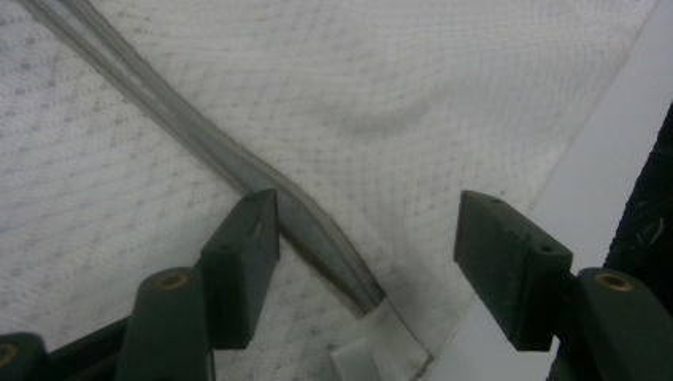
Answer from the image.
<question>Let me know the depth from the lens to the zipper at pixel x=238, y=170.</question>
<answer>Depth: 0.103 m.</answer>
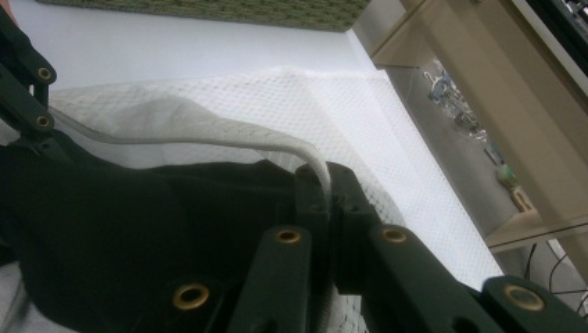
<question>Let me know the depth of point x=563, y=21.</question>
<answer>Depth: 1.024 m.</answer>
